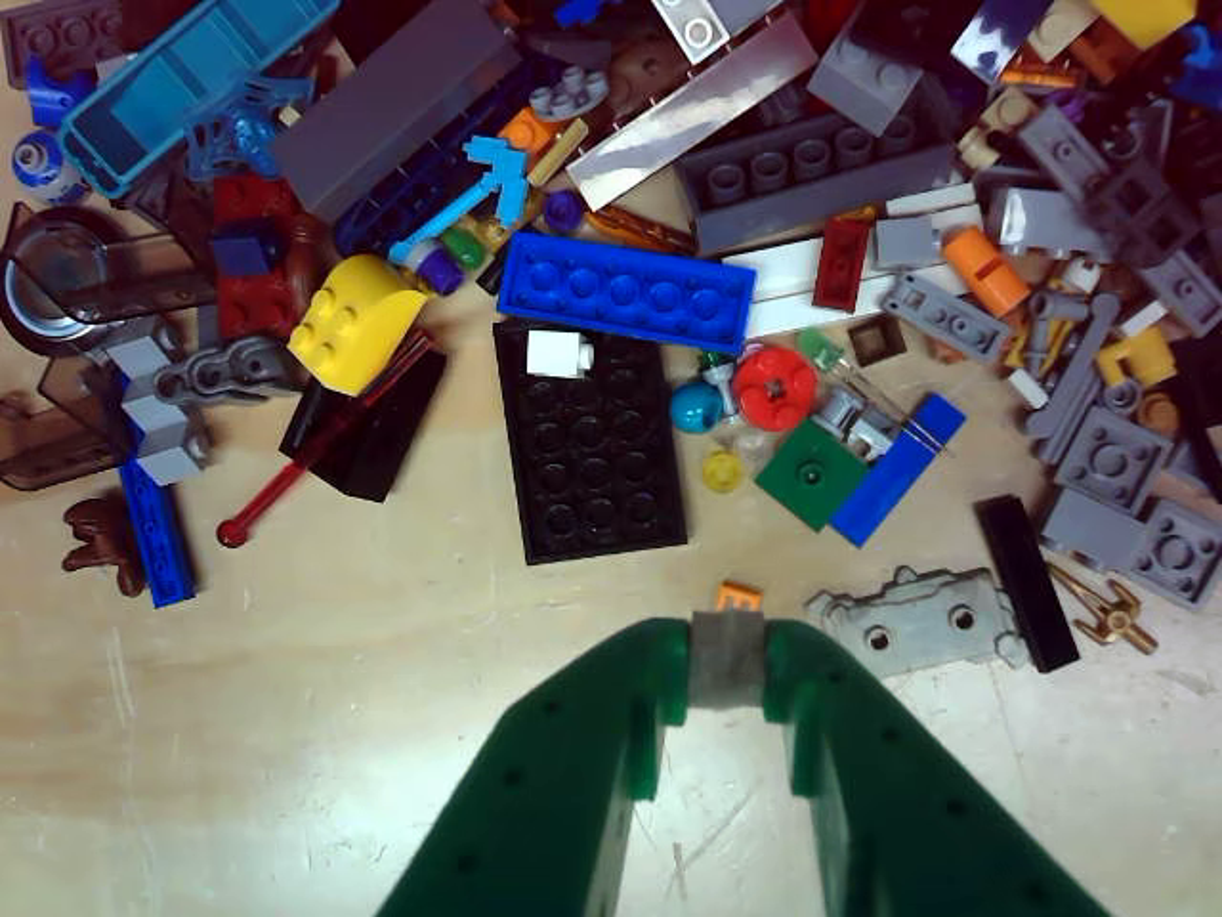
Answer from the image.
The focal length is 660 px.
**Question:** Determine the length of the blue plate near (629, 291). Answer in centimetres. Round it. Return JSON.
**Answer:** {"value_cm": 7}

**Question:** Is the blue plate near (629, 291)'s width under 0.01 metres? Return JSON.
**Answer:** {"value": false}

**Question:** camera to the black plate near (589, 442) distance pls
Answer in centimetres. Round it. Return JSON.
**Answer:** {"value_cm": 20}

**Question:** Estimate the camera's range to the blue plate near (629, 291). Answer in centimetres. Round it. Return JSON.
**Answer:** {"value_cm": 19}

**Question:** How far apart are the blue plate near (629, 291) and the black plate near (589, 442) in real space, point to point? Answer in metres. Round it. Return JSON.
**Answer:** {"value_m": 0.05}

